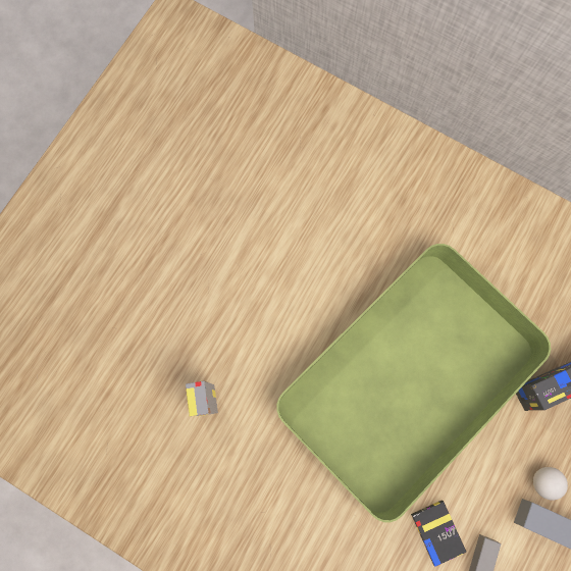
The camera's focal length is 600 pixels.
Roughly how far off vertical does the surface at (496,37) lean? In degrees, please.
Roughly 0 deg

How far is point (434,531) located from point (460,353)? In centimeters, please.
Roughly 24.6 centimeters

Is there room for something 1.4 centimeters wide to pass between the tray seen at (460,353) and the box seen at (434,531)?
Yes

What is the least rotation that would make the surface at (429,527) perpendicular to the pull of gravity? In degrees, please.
Roughly 0 deg

